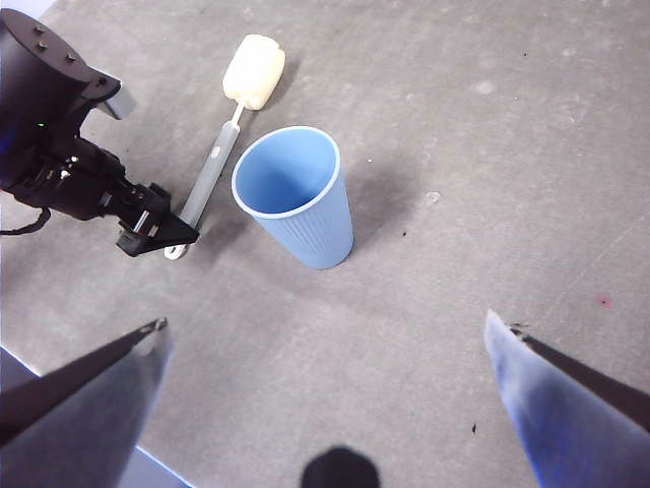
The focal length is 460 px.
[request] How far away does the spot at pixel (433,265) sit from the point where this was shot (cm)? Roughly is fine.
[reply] Maybe 38 cm.
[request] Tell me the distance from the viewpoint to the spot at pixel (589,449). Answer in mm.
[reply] Its depth is about 91 mm.
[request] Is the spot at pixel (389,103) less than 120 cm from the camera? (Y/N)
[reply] Y.
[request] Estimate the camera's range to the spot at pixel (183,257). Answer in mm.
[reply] The spot at pixel (183,257) sits about 449 mm away.
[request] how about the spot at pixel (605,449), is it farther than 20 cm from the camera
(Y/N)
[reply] N.
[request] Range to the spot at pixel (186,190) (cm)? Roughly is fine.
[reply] The spot at pixel (186,190) sits about 49 cm away.
